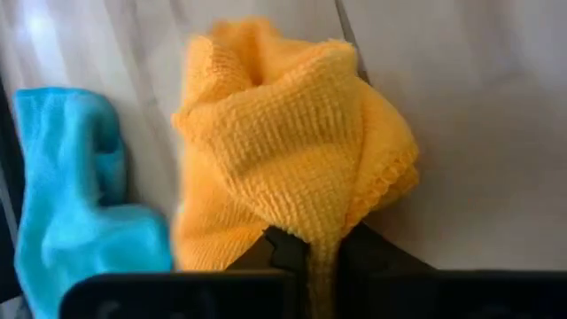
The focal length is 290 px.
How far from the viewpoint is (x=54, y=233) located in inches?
8.31

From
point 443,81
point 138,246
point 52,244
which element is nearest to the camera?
point 443,81

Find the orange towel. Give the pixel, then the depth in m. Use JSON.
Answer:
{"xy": [323, 238], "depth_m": 0.076}

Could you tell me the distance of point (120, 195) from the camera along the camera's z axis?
7.86 inches

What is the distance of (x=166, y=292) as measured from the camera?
0.114 feet

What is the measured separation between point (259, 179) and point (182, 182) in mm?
113

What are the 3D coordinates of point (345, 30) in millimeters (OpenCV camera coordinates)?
(25, -56, 121)

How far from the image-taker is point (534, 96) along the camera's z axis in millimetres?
90

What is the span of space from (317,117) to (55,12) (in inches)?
10.96

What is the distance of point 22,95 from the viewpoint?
0.239 metres

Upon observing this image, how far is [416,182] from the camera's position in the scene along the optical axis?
101 mm

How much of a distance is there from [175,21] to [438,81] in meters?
0.144

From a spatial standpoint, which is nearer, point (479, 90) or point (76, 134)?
point (479, 90)

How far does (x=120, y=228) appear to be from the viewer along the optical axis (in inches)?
7.19

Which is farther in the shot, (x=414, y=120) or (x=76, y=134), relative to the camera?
(x=76, y=134)

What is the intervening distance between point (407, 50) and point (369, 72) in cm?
1.6

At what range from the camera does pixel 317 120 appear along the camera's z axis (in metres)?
0.084

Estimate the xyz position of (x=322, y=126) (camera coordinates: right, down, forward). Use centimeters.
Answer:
(1.1, -1.1, 8.5)
